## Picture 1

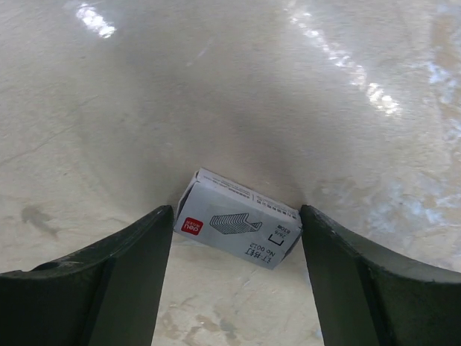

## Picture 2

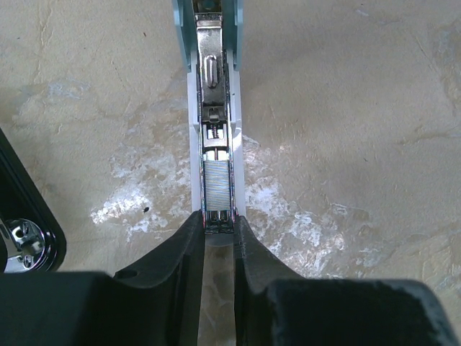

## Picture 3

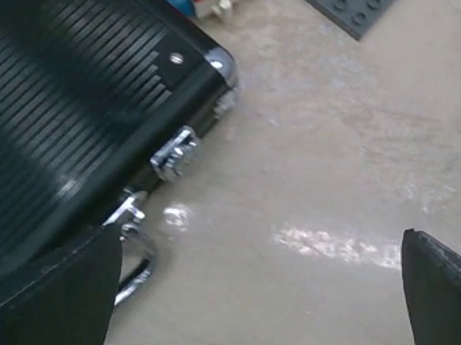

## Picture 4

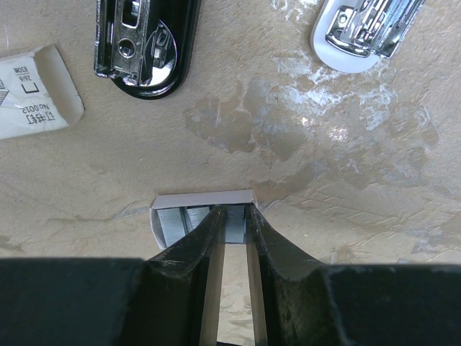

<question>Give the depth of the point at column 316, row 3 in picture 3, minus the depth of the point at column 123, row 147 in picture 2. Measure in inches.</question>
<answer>7.2 inches</answer>
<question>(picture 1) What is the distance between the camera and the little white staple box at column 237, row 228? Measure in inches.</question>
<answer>~5.4 inches</answer>
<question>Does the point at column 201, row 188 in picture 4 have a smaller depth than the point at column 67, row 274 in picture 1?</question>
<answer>nope</answer>
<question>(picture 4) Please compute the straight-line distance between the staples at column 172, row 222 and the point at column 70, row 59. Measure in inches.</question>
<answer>~3.6 inches</answer>
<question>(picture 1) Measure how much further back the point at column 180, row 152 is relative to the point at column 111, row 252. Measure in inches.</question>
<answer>~2.1 inches</answer>
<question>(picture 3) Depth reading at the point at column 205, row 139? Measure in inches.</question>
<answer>~13.1 inches</answer>
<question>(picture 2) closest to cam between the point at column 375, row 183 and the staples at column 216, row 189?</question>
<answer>the staples at column 216, row 189</answer>
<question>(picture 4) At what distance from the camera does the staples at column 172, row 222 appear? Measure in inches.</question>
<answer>~6.1 inches</answer>
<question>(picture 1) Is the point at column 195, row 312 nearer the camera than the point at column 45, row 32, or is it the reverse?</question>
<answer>the point at column 45, row 32</answer>
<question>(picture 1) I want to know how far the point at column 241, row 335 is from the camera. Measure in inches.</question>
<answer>~7.6 inches</answer>
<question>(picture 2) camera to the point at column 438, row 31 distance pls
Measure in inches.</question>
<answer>~7.2 inches</answer>
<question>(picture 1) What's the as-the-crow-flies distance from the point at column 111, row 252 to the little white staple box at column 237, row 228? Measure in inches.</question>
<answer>~2.5 inches</answer>
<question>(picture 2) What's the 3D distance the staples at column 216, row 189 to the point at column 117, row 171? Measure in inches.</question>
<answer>~2.5 inches</answer>
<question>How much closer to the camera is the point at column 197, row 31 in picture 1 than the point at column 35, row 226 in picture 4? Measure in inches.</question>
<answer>2.2 inches</answer>
